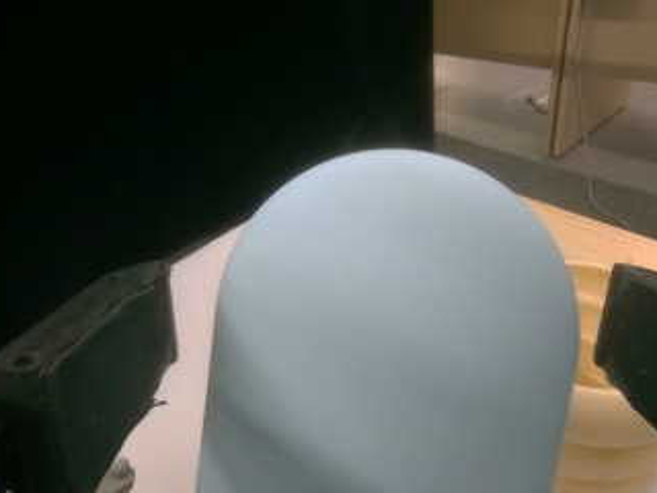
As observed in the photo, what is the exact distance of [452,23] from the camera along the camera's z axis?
1.77 metres

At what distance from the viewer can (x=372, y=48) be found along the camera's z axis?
1.34 meters

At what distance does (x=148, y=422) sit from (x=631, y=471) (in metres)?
0.30

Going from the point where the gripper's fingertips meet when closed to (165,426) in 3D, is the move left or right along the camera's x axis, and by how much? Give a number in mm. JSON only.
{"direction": "left", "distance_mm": 130}

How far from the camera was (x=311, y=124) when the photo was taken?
1.33 metres

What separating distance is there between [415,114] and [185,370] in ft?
4.26

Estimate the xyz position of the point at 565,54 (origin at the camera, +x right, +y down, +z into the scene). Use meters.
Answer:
(0.826, -0.669, 1.518)

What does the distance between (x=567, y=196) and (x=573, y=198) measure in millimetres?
25

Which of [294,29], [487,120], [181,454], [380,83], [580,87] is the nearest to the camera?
[181,454]

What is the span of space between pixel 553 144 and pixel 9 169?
1745 mm

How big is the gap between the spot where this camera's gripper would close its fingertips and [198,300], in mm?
343

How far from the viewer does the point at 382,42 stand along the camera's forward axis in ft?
4.36

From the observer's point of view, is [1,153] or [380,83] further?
[380,83]

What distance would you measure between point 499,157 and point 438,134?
0.36 meters

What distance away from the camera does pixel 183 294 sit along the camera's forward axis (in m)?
0.43

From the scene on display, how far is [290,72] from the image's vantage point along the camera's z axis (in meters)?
1.23

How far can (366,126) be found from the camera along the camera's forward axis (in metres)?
1.48

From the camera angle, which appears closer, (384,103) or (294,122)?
(294,122)

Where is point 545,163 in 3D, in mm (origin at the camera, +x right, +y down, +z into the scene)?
(874, -335, 1766)

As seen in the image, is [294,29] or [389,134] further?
[389,134]

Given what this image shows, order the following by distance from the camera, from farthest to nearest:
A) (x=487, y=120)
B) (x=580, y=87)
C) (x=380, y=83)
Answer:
(x=487, y=120)
(x=580, y=87)
(x=380, y=83)

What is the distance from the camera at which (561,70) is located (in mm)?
1552

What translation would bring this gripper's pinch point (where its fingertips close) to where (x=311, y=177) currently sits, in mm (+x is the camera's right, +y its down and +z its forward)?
(-16, -19, -29)

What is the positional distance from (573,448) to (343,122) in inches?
52.21

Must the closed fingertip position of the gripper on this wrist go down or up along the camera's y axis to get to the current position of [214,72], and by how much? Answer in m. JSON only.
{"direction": "up", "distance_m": 0.411}

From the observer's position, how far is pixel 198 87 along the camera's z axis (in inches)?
39.72

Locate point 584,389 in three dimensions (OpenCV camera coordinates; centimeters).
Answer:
(10.7, 6.0, 18.2)
